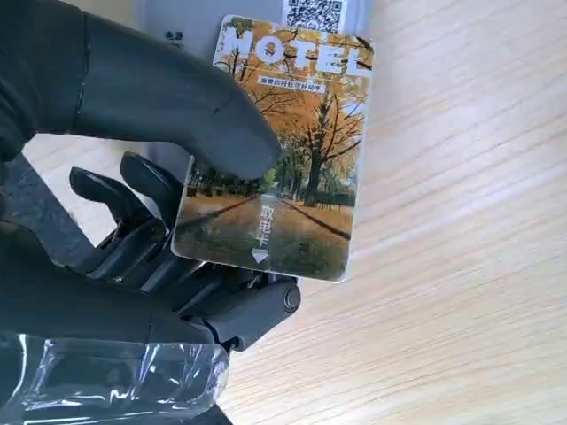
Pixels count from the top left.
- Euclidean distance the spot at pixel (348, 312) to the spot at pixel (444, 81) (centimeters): 13.0
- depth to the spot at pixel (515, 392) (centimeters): 25.1
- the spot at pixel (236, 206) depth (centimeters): 12.4
